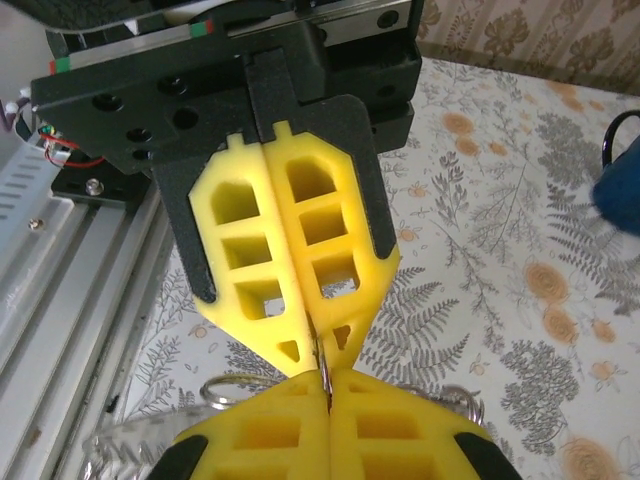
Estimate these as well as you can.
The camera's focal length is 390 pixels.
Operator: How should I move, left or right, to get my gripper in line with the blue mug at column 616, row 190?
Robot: right
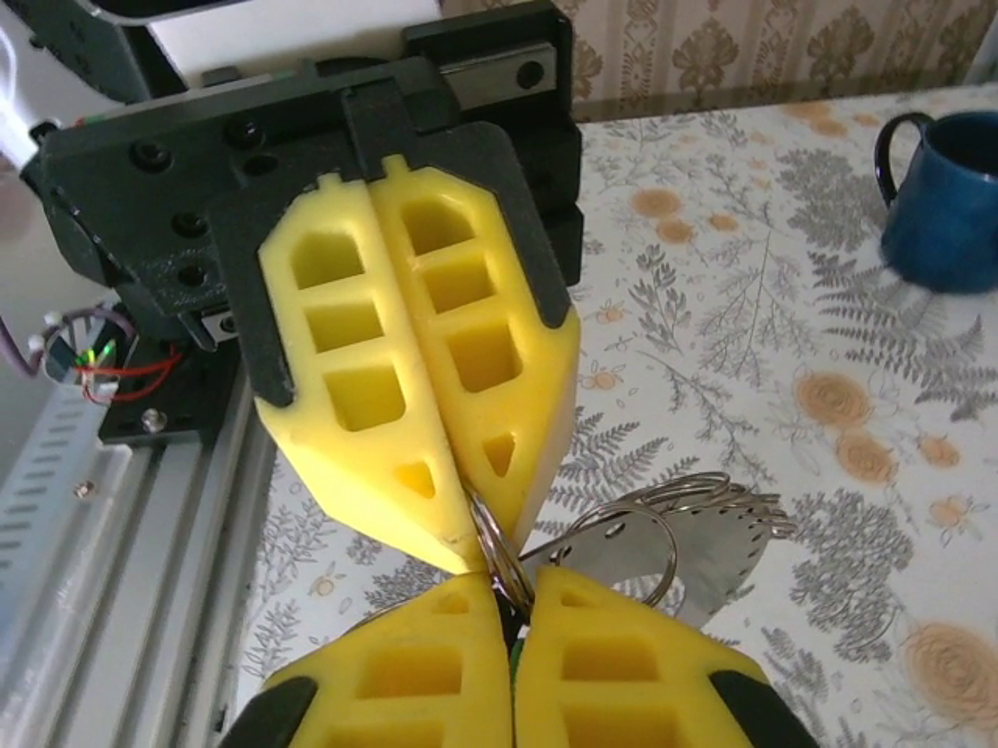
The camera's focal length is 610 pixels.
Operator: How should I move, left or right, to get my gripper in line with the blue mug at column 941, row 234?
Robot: right
